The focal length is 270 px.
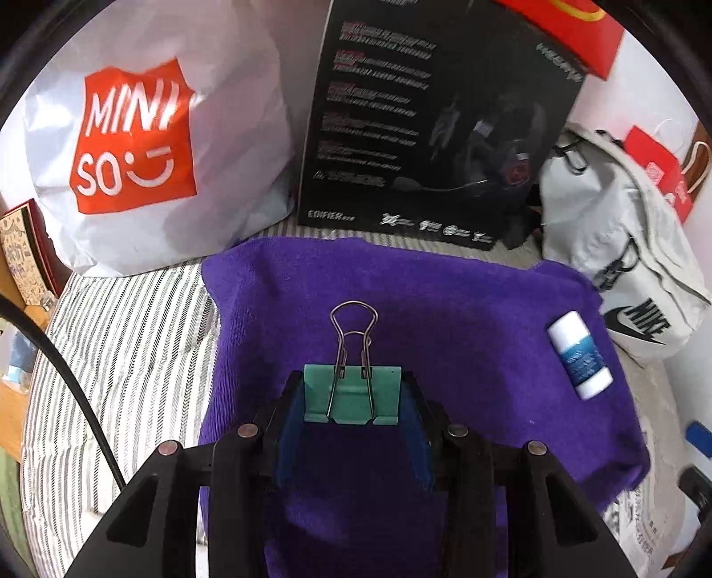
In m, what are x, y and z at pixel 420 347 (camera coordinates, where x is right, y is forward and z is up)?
(0.045, 0.176, -0.025)

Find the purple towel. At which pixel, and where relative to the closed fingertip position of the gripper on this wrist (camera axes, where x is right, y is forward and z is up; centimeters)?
(445, 312), offset (7.0, 6.5, 3.3)

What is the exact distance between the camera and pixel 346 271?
6.87 inches

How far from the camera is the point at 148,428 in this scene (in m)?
0.114

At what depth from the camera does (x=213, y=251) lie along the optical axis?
18.2cm

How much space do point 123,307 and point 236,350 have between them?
122 millimetres

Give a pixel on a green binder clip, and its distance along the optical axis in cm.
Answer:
[352,394], 10.9 cm

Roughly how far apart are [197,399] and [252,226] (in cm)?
13.6

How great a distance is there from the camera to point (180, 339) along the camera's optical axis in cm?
15.2

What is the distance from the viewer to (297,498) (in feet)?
0.361

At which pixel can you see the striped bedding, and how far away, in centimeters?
(125,346), 13.7 centimeters

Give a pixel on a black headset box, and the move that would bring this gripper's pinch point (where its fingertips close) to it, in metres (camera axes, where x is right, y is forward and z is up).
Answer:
(436,119), offset (0.061, 0.025, 0.172)

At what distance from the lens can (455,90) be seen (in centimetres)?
13.4

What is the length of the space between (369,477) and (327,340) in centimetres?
8.4

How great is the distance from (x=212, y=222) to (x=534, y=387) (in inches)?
10.33

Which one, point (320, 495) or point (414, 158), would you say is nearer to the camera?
point (320, 495)

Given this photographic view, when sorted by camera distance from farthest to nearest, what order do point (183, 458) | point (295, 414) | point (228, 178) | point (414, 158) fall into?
point (414, 158) → point (228, 178) → point (295, 414) → point (183, 458)

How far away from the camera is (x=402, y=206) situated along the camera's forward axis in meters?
0.222

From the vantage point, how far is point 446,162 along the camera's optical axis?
0.186 meters

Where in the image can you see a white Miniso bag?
(142, 146)

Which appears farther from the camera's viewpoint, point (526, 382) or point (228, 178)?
point (526, 382)

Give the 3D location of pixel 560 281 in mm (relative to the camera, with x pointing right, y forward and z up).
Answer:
(204, 210, 28)
